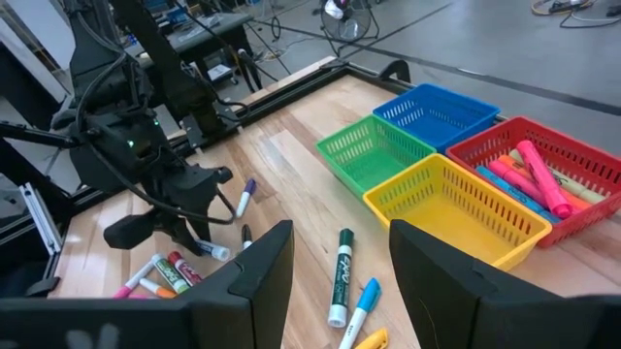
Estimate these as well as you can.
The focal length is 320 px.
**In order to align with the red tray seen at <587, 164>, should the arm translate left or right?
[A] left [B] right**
[B]

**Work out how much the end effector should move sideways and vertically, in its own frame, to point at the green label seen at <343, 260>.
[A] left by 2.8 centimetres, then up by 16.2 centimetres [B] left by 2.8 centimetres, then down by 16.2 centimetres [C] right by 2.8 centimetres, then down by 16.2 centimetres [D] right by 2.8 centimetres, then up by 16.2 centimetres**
[C]

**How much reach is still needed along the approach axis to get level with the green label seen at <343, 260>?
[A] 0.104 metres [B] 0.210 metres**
[B]

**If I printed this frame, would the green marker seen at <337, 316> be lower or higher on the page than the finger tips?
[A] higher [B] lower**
[B]

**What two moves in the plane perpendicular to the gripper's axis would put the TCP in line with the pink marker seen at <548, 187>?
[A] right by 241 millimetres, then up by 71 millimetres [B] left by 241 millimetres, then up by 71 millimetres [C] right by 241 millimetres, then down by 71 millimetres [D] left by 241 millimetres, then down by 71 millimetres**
[C]

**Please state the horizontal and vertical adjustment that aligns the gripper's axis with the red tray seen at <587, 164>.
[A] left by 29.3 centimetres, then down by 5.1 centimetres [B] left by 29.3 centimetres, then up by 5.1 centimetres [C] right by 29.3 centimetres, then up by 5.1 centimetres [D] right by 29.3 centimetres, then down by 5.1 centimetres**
[D]

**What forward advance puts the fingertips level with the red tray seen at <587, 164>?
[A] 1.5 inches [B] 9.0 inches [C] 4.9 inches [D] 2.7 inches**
[B]

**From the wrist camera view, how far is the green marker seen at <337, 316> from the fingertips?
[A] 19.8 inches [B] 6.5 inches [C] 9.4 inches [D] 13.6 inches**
[C]

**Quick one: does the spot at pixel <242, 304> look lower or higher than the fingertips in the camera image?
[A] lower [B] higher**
[A]

